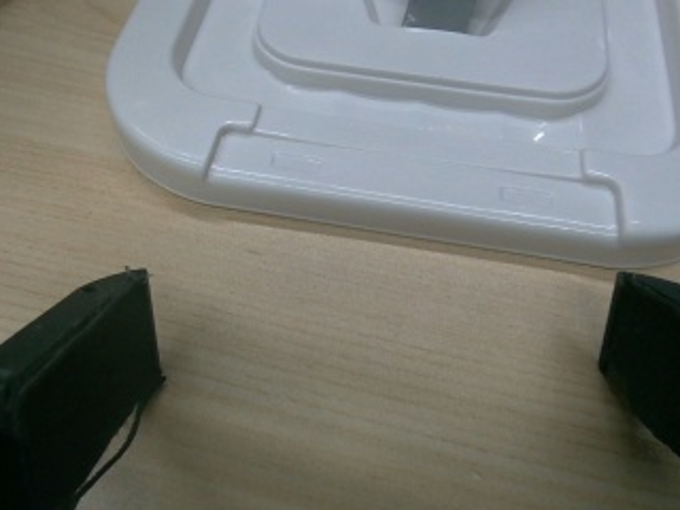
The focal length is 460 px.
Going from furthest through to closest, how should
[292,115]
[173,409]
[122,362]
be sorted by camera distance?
[292,115], [173,409], [122,362]

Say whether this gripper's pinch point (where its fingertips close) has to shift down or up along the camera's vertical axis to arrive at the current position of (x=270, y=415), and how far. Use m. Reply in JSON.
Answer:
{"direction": "down", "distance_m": 0.025}

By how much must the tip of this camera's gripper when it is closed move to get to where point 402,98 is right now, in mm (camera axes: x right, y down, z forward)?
(8, -48, 9)

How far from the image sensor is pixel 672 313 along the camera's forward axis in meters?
0.07

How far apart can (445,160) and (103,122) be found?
0.306 ft

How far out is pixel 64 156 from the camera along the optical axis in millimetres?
122

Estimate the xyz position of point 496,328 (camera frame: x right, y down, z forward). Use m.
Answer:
(0.034, 0.016, 0.100)

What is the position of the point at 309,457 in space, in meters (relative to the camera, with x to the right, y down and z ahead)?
(-0.006, 0.039, 0.088)

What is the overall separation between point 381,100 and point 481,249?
0.155 feet

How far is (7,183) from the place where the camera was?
0.385ft

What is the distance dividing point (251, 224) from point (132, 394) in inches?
1.94

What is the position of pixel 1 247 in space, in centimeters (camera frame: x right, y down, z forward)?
(-8.1, -0.2, 10.9)

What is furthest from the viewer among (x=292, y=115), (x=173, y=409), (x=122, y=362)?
(x=292, y=115)

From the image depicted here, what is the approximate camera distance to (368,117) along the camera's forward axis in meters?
0.12

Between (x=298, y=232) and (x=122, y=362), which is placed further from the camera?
(x=298, y=232)

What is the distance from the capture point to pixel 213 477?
86 millimetres

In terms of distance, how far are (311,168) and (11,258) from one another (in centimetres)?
7.4

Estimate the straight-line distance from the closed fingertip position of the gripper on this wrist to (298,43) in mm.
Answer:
67

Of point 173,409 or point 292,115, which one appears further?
point 292,115

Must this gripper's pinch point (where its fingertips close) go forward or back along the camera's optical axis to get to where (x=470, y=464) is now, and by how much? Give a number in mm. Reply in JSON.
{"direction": "back", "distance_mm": 25}

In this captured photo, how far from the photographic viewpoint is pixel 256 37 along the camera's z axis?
0.415 feet

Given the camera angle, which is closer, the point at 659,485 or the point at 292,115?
the point at 659,485

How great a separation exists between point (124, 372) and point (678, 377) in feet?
0.28

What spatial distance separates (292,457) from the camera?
8.8 centimetres

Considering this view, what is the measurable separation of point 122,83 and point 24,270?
5.1cm

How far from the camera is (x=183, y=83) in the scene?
11.5 centimetres

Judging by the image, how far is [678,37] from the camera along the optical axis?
12.7 cm
